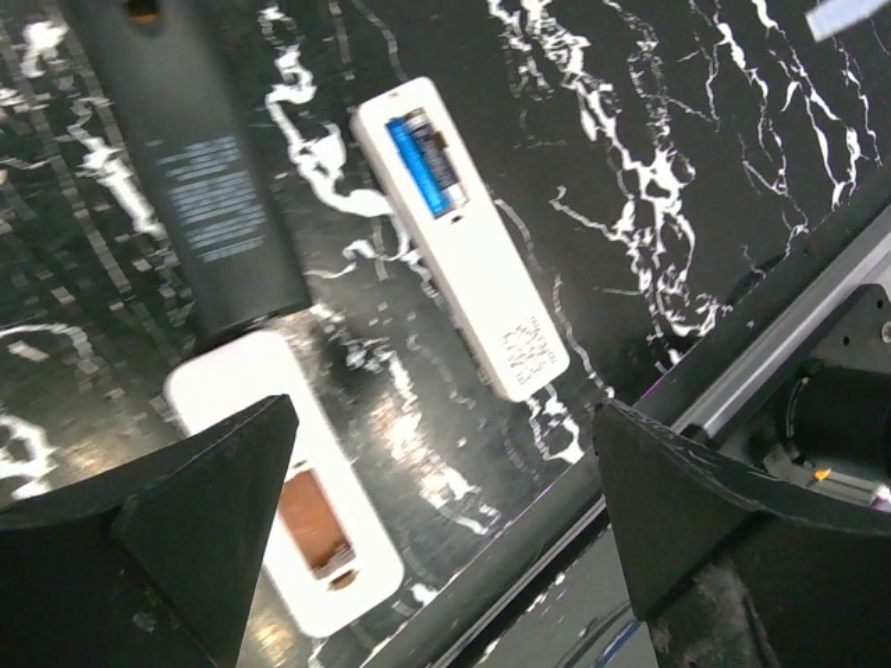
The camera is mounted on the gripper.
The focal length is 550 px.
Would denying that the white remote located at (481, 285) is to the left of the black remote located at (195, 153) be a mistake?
no
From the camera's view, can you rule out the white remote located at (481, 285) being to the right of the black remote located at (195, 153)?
no
